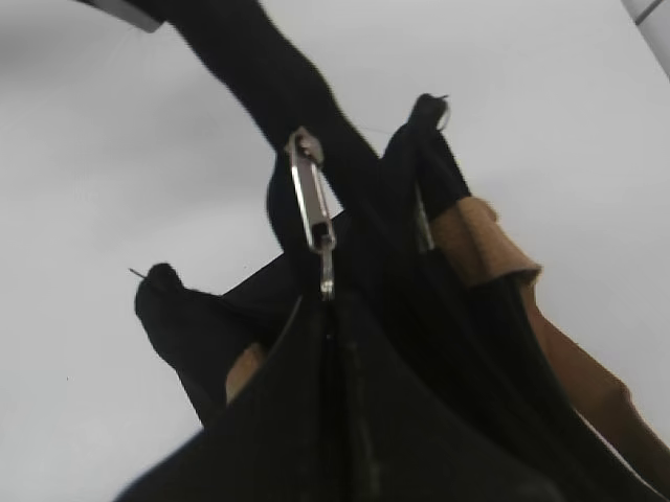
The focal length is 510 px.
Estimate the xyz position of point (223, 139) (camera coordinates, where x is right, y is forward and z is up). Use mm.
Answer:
(-80, 361, 65)

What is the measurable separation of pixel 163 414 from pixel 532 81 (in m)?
0.341

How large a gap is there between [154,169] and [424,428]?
1.047 ft

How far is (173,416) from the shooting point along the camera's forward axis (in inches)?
11.82

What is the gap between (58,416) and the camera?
299 millimetres

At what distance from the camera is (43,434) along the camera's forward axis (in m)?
0.296

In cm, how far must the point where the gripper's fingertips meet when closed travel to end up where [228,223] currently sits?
23.4

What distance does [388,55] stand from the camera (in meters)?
0.396

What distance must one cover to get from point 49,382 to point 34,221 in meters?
0.104

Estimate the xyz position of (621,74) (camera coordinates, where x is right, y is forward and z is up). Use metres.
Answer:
(0.214, 0.390, 0.118)

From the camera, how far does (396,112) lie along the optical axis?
0.383 m

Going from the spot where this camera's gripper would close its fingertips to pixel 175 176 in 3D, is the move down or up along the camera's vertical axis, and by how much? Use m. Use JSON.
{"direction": "up", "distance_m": 0.063}

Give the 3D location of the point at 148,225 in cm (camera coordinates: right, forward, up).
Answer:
(-12.4, 33.8, 0.4)

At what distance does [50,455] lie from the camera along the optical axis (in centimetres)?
29.3

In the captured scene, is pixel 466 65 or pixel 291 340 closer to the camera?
pixel 291 340

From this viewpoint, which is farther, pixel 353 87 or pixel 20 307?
pixel 353 87

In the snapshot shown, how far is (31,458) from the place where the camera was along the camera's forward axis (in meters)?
0.292

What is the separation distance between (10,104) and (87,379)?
0.662ft

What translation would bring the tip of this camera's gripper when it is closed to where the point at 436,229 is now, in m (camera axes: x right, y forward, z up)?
(0.036, 0.059, 0.026)

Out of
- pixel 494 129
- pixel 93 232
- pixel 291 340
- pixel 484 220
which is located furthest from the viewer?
pixel 494 129

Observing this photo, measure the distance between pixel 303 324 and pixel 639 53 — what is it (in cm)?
40.8

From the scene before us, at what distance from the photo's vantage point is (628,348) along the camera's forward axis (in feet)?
1.084

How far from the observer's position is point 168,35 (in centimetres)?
38.5

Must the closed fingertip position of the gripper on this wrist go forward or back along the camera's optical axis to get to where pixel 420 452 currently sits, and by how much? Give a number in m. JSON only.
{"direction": "back", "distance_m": 0.057}

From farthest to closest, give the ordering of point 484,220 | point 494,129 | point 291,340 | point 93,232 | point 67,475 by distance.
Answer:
point 494,129 > point 93,232 > point 67,475 > point 484,220 > point 291,340

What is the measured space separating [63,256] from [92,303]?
0.038 meters

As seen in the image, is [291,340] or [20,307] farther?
[20,307]
